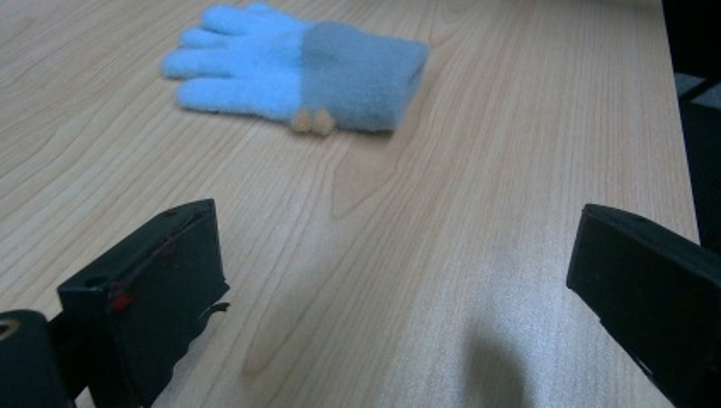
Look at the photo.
If I drew a straight line from the spot at pixel (475, 308) to the spot at pixel (244, 260), how long would it be? Report lengths in mm. A rough figure will do. Answer in JSON.
=> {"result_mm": 77}
camera to the spot at pixel (289, 351) distance pls
Report lengths in mm. A rough figure will do. Answer in JSON.
=> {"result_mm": 108}
How far off is the spot at pixel (158, 141) from whoever took this picture? Report lengths in mm. A rough figure will do. Answer in JSON.
=> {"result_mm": 157}
quick check: the spot at pixel (223, 150) or the spot at pixel (244, 260) closer to cam? Answer in JSON.
=> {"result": "spot at pixel (244, 260)"}
what depth is the spot at pixel (140, 145) at
Report lengths in mm. A rough figure will do. Answer in JSON.
=> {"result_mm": 156}
